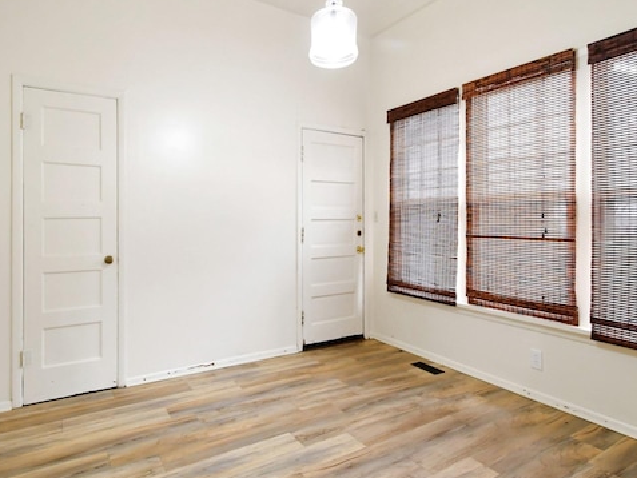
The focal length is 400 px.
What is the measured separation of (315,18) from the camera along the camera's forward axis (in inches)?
80.8

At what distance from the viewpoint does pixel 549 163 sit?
2.79 m

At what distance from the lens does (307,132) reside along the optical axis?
3.81 m

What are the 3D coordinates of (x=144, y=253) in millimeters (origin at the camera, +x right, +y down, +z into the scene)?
(-1358, 103, 2998)

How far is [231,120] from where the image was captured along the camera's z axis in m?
3.35

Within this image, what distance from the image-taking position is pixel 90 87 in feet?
8.84

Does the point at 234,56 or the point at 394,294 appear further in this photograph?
the point at 394,294

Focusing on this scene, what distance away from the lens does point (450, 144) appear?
3.42 m

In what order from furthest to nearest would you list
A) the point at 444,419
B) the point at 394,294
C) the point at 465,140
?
1. the point at 394,294
2. the point at 465,140
3. the point at 444,419

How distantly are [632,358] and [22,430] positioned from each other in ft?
11.9

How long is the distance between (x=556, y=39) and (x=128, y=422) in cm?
375

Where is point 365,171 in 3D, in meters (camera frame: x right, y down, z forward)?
(0.48, -0.73, 4.25)

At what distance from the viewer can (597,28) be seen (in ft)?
8.29

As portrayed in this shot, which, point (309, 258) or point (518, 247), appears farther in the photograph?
point (309, 258)

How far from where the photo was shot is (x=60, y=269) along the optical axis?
267cm

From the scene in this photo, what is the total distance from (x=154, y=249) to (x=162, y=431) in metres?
1.30

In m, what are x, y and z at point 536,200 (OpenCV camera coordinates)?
(1.49, -0.28, 2.87)

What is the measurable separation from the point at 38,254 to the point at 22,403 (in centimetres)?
100

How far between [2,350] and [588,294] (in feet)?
12.5

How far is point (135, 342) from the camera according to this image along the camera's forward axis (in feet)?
9.87

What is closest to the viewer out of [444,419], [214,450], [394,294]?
[214,450]

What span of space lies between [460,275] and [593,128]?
4.68 ft
